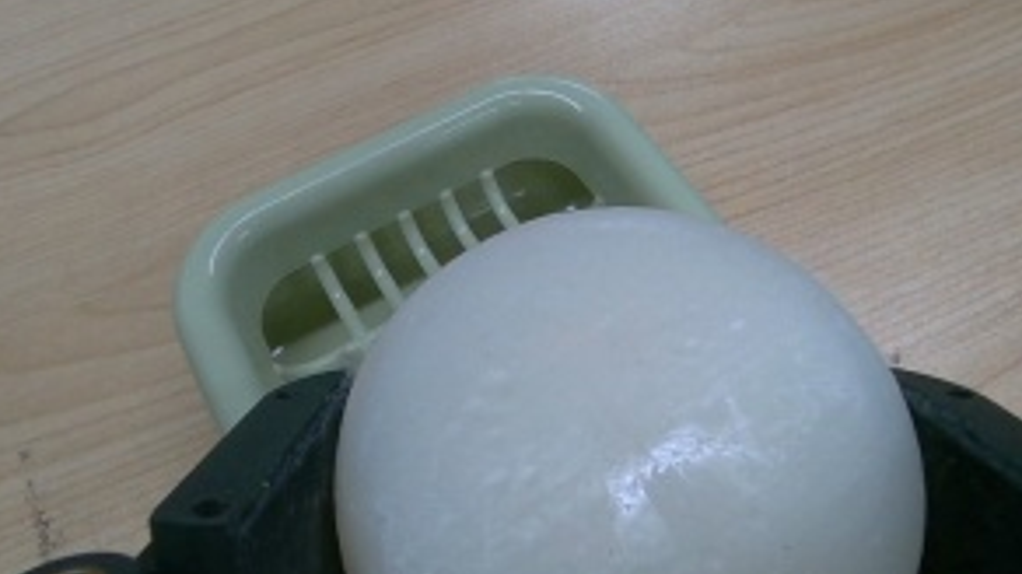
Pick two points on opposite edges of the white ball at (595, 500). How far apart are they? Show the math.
True size ≈ 5.9 cm
Edge pixels: (337, 500), (922, 500)
Size in pixels = 922 - 337 = 585 px
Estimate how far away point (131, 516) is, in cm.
13.9
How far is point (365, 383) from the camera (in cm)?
8.2
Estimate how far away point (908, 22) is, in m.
0.186
